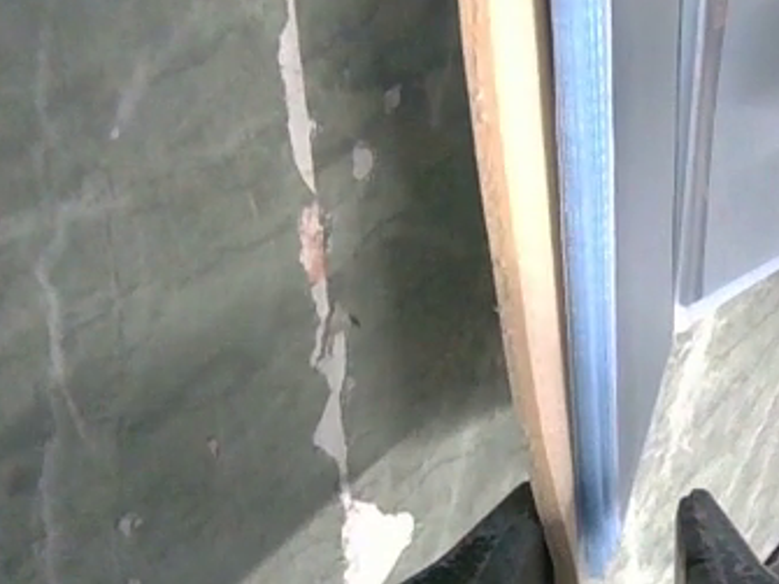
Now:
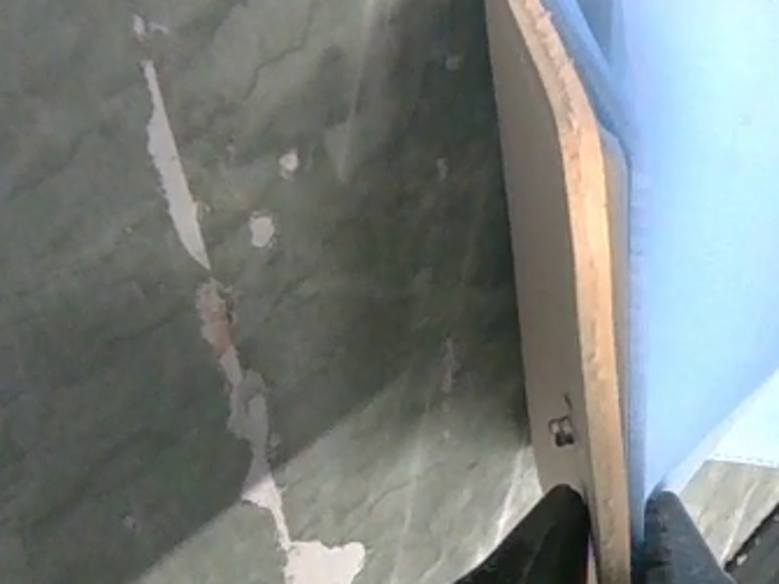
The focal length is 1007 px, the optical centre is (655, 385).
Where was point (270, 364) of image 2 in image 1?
[354, 303]
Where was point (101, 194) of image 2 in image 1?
[233, 94]
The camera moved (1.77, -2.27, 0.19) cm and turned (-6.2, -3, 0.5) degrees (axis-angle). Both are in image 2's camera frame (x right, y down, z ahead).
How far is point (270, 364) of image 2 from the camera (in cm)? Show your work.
In image 1: (354, 303)
Lens distortion: small
Without the rotation = (354, 303) rotated by (6.2, 3, -0.5) degrees = (406, 196)
Shift in y = 196 − 364 = -168 px
Pixels from centre = 196 − 385 = -189 px
Depth = (focal length × move down − pixels from centre × move ahead) / shift = (1007 × (-2.27) − (-189) × 0.19) / (-168) = (-2285.89 − (-35.91)) / (-168) = -2249.98 / (-168) = 13.4 cm
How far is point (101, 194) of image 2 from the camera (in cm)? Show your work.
In image 1: (233, 94)
Lens distortion: small
Without the rotation = (233, 94) rotated by (6.2, 3, -0.5) degrees = (276, -17)
Shift in y = -17 − 194 = -211 px
Pixels from centre = -17 − 385 = -402 px
Depth = (focal length × move down − pixels from centre × move ahead) / shift = (1007 × (-2.27) − (-402) × 0.19) / (-211) = (-2285.89 − (-76.38)) / (-211) = -2209.51 / (-211) = 10.5 cm
